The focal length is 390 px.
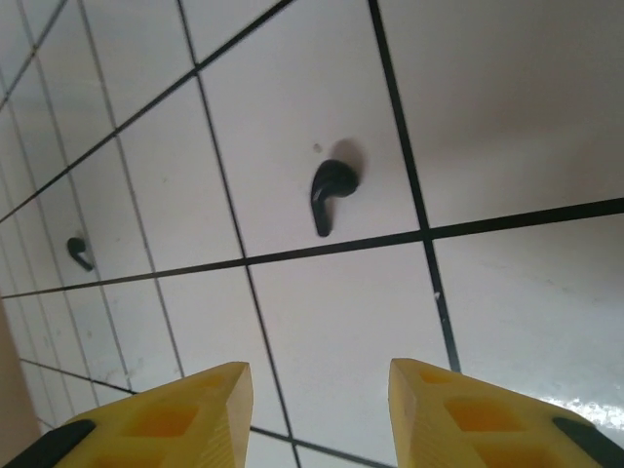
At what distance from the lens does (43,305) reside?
456 mm

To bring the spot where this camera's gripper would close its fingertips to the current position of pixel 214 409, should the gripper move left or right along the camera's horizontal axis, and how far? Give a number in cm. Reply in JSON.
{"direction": "left", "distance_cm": 1.9}

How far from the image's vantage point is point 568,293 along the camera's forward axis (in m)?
0.111

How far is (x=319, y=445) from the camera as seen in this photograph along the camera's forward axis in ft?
0.637

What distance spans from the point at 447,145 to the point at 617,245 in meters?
0.054

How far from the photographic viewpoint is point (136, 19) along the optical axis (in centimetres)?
21.6

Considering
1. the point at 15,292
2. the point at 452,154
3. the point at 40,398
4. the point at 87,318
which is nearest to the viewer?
the point at 452,154

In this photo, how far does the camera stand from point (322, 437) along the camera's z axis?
0.191 m

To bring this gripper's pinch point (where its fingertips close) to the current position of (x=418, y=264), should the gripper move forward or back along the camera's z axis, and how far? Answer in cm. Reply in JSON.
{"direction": "forward", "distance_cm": 4.6}

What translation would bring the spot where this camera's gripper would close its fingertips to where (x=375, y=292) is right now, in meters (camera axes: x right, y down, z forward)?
(0.023, -0.013, 0.060)

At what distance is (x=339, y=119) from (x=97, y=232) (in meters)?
0.251

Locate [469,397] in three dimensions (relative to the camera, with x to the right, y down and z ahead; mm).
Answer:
(29, 29, 70)

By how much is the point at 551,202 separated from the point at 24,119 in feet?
1.443

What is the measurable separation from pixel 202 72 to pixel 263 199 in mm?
72

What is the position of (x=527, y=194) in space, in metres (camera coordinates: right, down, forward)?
(0.063, -0.013, 0.112)

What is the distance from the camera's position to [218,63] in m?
0.182

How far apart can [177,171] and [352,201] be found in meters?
0.120

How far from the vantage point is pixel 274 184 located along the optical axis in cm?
17.6

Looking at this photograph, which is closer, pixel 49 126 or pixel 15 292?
pixel 49 126

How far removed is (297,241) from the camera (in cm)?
17.4

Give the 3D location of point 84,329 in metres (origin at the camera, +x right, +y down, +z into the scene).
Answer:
(-0.227, 0.091, 0.381)

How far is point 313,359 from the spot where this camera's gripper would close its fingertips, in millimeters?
93

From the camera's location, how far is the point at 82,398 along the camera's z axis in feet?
1.426

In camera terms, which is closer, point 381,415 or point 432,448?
point 432,448

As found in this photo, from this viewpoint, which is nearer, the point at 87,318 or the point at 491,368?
the point at 491,368

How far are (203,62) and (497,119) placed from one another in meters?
0.142

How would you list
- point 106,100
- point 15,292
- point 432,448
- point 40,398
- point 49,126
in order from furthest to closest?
point 40,398
point 15,292
point 49,126
point 106,100
point 432,448
